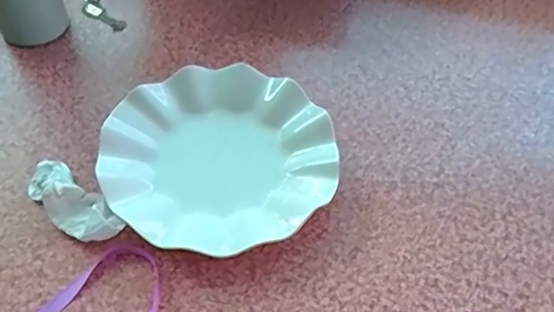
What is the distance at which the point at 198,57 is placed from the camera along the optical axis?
0.495m

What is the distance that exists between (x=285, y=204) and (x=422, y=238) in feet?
0.354

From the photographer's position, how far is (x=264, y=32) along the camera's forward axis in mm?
523

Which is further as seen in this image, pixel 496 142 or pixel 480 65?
pixel 480 65

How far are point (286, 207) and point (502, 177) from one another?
0.616 ft

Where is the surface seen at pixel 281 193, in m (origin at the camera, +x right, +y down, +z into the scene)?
(0.004, 0.029, 0.388)

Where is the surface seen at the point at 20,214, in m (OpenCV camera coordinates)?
(-0.195, 0.044, 0.382)

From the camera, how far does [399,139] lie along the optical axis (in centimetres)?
44.3

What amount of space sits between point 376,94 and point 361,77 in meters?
0.026

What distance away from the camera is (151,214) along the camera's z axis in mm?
368

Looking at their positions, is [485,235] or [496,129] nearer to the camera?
[485,235]

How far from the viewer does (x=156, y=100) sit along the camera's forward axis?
1.419ft

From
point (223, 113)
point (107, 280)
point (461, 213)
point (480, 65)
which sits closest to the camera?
point (107, 280)

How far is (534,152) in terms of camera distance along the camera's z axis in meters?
0.439

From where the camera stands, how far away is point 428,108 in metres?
0.468

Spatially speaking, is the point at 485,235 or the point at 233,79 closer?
the point at 485,235

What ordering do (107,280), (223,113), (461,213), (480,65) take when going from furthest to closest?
(480,65)
(223,113)
(461,213)
(107,280)

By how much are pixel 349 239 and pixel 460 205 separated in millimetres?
97

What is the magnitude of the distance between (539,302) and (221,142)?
10.64 inches

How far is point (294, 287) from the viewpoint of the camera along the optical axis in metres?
0.355

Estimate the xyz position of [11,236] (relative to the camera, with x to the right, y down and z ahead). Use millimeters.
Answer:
(-196, 60, 372)

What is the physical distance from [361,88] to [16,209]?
1.031 feet

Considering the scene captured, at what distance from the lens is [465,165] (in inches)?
16.81
